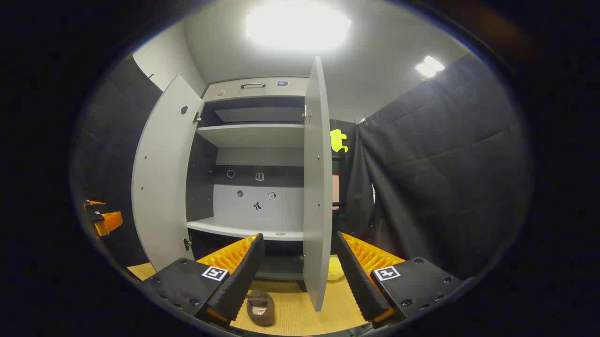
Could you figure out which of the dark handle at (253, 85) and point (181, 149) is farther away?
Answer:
the dark handle at (253, 85)
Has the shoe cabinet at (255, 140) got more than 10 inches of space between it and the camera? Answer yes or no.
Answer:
yes
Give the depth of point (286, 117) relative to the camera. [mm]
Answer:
~768 millimetres
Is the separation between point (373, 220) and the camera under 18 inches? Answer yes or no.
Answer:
no
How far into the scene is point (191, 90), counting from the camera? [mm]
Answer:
~390 millimetres
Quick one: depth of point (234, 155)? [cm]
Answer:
~79.0 centimetres
